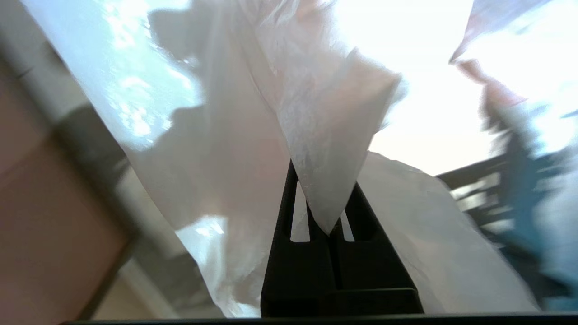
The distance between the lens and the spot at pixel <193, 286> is 713 millimetres.
